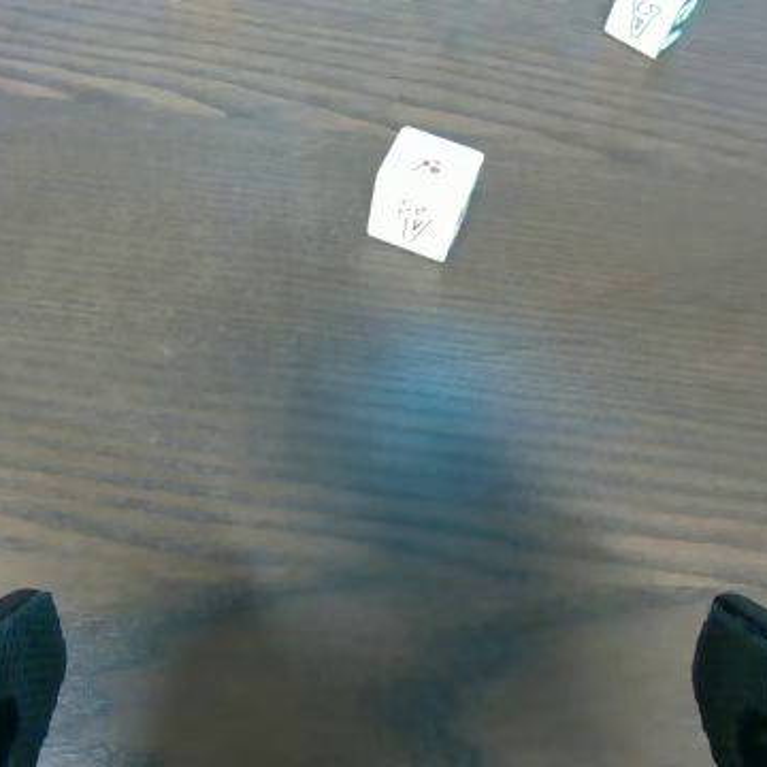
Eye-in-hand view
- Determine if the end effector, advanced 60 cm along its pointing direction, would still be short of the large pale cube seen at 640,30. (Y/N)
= N
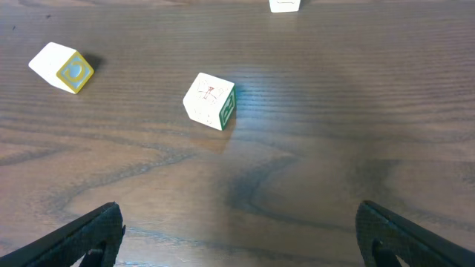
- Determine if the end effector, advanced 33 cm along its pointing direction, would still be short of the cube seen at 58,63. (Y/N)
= N
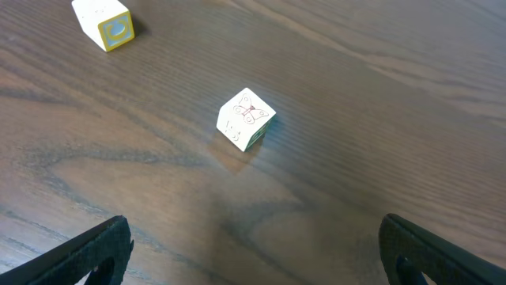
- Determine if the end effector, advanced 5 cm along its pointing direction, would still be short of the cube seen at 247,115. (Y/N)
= Y
